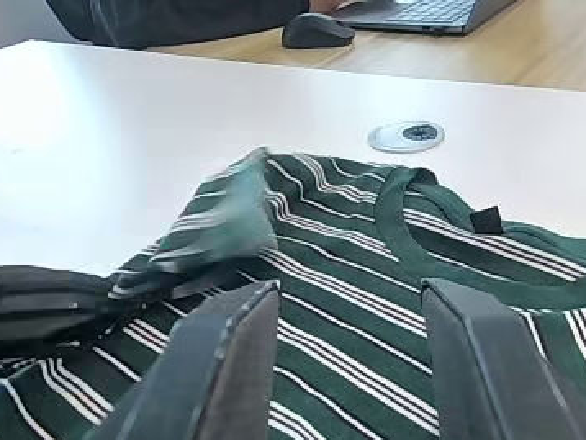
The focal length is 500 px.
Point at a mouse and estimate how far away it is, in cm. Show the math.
Position in the image: (310, 31)
Edges: (283, 31), (352, 31)
Span in pixels = 352 - 283 = 69 px
Real span ≈ 8.7 cm
Depth = focal length * real span / span in pixels = 500 * 8.7 / 69 = 63.0 cm
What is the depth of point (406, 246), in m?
0.268
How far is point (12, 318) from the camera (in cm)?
20.7
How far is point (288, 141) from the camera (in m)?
0.401
